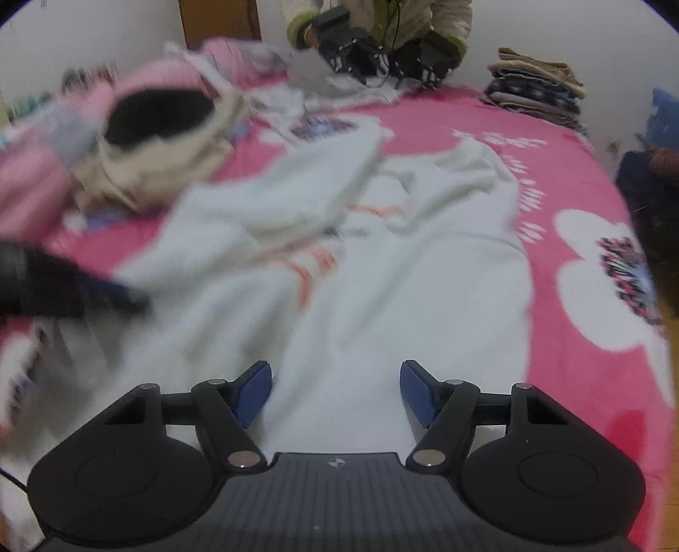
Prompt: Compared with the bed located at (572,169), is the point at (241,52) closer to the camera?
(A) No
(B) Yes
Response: (A) No

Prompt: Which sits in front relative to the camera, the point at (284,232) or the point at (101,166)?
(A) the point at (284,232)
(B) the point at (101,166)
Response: (A) the point at (284,232)

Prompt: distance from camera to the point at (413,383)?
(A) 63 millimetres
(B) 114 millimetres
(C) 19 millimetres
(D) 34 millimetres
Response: (B) 114 millimetres

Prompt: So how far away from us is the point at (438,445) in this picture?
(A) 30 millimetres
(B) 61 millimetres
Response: (B) 61 millimetres

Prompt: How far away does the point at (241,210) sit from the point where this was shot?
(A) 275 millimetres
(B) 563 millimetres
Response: (A) 275 millimetres

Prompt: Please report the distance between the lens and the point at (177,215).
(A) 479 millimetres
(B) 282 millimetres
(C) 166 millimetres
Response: (B) 282 millimetres

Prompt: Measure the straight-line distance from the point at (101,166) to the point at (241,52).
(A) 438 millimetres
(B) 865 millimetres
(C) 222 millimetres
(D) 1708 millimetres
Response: (B) 865 millimetres

